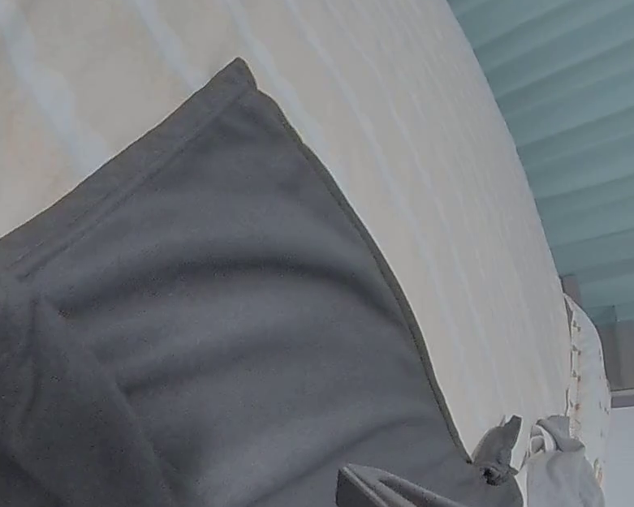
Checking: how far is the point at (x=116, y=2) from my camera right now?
roughly 17 centimeters

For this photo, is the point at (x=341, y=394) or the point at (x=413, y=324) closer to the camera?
the point at (x=341, y=394)

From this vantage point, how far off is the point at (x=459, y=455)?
roughly 38 centimeters

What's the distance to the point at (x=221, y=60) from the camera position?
roughly 22 centimeters

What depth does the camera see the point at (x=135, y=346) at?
roughly 14 centimeters

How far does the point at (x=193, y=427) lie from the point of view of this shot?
roughly 15 centimeters

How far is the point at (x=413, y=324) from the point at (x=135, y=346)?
roughly 23 centimeters

